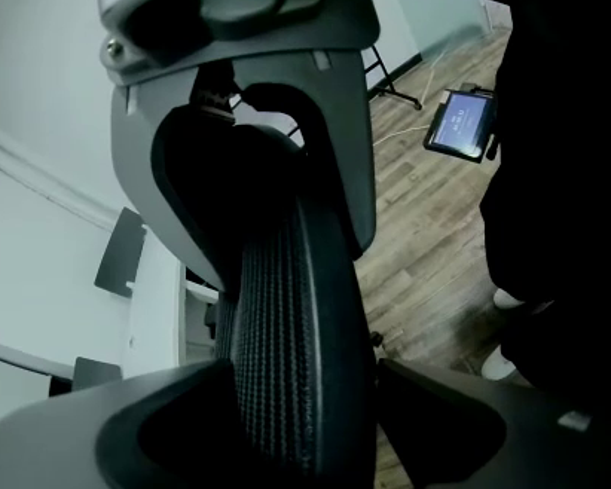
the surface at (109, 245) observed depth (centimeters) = 127.4
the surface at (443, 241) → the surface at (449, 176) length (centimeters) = 42.8
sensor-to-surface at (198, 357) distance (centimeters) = 132.0
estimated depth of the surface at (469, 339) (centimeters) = 80.4
